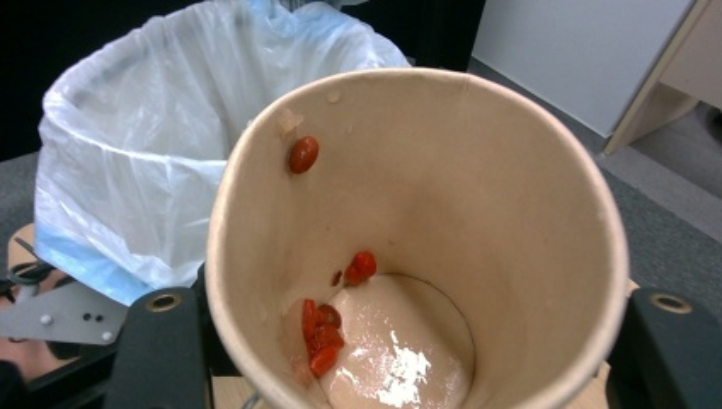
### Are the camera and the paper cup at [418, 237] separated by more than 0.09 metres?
yes

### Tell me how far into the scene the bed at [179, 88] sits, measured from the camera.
I can't tell, because I don't see any bed.

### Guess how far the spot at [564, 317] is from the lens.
The camera depth at the spot at [564, 317] is 0.077 metres.

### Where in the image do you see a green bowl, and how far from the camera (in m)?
I can't see the green bowl here.

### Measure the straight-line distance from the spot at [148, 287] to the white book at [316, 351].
I can't see the white book here.

